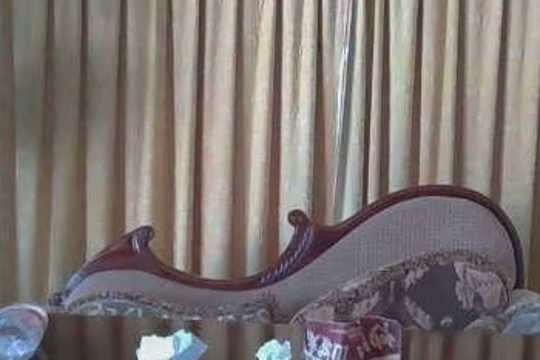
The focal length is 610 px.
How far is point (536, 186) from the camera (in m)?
2.71
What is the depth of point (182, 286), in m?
2.16
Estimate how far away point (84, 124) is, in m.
2.73
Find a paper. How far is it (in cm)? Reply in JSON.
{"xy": [181, 348], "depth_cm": 70.7}
